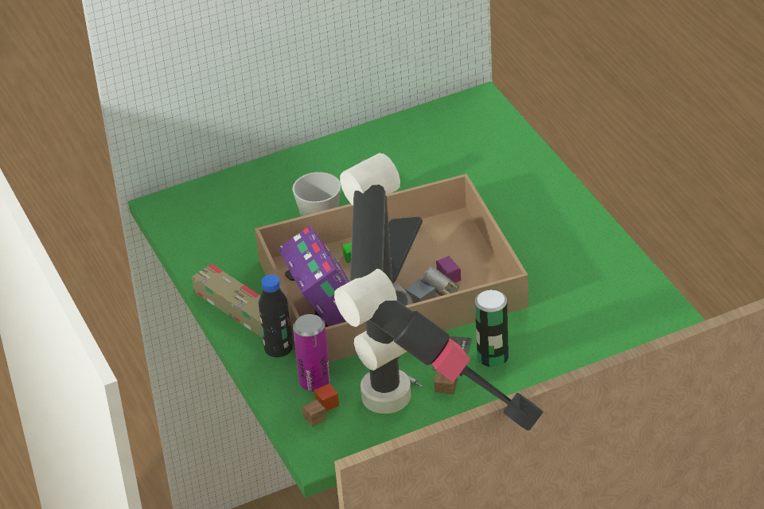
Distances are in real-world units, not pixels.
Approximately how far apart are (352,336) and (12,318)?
0.642 metres

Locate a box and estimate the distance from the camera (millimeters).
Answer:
[229,297], 3691 millimeters

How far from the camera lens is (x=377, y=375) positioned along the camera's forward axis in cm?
347.2

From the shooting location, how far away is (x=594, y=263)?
12.336ft

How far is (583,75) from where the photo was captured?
225.85 inches

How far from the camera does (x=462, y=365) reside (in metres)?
3.071

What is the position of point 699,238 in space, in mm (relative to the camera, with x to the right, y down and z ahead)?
(774, -38, 5199)

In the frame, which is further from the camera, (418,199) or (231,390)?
(231,390)

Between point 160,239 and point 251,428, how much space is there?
74.2cm

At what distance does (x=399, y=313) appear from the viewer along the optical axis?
3.101 m

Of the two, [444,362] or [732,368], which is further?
[732,368]

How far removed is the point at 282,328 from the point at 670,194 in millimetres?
1980

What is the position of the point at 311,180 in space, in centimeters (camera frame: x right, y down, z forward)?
(-12.8, -13.4, 387.2)

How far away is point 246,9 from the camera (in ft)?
12.639

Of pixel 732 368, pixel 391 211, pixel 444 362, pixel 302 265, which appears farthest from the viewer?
pixel 391 211

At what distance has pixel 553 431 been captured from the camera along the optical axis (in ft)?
10.696

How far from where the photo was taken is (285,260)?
364.1 cm

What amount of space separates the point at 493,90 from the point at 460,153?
0.206m
